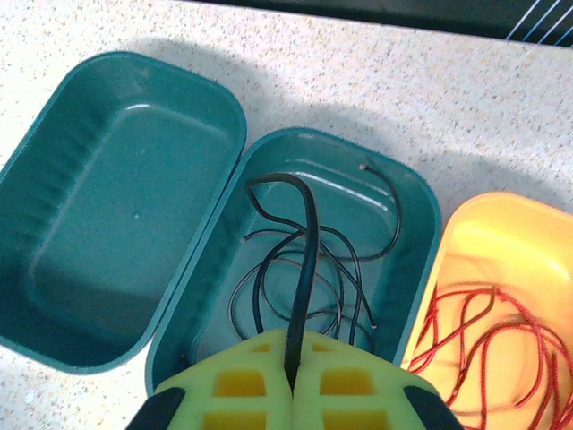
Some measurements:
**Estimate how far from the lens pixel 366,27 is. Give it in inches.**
roughly 15.2in

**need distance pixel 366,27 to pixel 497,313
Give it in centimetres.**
roughly 32.2cm

